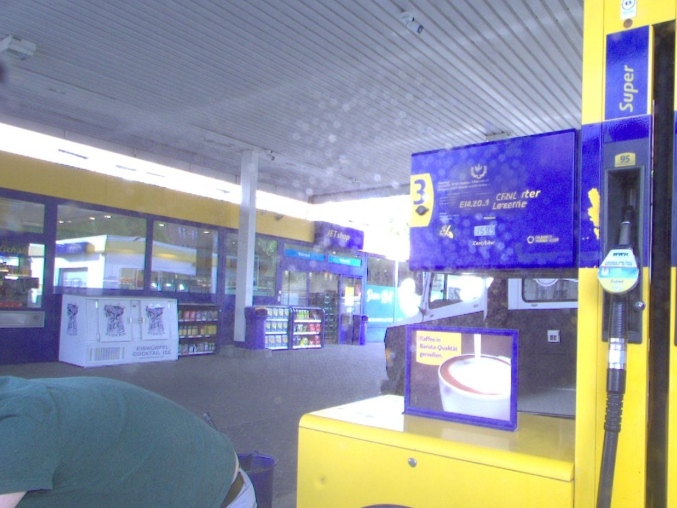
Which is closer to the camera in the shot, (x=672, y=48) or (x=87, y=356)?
(x=672, y=48)

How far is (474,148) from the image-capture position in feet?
5.12

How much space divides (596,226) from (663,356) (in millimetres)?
3909

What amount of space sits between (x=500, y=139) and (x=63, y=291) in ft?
35.2

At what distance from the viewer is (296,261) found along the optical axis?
15.2m

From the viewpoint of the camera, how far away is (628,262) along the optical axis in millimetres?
1062

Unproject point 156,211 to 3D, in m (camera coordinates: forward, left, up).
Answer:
(11.90, 3.77, 0.84)

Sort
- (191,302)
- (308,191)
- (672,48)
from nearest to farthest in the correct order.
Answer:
1. (672,48)
2. (191,302)
3. (308,191)

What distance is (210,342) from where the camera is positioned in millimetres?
12322

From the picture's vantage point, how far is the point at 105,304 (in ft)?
33.3

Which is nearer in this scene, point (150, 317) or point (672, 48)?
point (672, 48)

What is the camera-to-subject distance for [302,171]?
1468 cm

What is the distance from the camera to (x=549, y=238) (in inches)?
46.7

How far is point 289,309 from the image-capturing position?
14.3 meters

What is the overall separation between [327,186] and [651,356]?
12.6 meters

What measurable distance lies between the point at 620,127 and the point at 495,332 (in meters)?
4.84

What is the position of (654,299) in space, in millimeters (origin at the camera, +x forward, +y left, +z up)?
(1171, -736, -101)

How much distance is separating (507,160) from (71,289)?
10.8 m

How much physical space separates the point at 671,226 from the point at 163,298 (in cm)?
1090

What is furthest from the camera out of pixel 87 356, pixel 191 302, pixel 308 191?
pixel 308 191

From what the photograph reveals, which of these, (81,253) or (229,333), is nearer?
(81,253)

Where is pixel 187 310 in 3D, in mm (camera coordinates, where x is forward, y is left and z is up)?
(11989, 3212, -1186)

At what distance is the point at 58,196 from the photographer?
34.3 ft
